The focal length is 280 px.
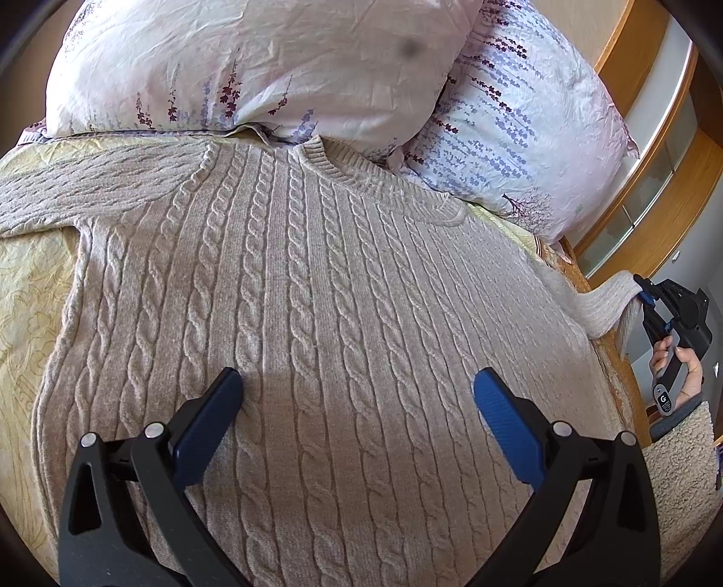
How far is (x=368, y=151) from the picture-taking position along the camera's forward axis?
31.6 centimetres

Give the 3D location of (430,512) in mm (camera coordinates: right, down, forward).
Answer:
(34, 104, 100)

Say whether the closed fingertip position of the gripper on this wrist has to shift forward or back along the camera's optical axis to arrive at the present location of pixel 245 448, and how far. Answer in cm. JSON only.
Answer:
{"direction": "back", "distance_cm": 3.8}

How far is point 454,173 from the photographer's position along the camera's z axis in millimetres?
362

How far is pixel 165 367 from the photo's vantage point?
0.097m

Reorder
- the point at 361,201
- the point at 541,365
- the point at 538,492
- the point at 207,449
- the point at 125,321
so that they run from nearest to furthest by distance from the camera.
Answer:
the point at 538,492, the point at 207,449, the point at 125,321, the point at 541,365, the point at 361,201

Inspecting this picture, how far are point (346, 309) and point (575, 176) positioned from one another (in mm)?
452

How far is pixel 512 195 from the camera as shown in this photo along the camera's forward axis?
1.245 feet

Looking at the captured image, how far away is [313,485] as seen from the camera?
0.094 meters

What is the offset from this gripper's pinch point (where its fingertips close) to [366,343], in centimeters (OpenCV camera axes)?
(0.4, -0.8, 2.3)

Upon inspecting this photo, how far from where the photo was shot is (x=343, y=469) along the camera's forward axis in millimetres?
103

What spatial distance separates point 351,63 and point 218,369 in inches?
11.66

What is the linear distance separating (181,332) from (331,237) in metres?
0.127

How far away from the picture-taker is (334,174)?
277mm

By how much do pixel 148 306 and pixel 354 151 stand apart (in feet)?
0.939

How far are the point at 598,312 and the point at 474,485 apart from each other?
378mm

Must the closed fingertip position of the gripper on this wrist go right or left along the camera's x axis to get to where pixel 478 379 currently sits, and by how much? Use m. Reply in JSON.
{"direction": "right", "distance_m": 0.050}

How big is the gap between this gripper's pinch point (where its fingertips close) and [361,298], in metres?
0.056

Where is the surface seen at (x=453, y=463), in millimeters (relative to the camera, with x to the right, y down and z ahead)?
(49, 89, 122)

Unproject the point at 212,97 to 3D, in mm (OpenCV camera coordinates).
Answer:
(-150, -201, 198)

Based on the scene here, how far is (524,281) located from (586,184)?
25.8cm

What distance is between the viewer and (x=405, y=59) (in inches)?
8.78

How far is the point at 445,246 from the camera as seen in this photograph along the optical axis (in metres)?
0.273

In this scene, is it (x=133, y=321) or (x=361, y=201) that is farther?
(x=361, y=201)

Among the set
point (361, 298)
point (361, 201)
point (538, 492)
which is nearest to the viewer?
point (538, 492)

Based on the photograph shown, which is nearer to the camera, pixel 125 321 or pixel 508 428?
pixel 508 428

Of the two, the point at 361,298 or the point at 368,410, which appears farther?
the point at 361,298
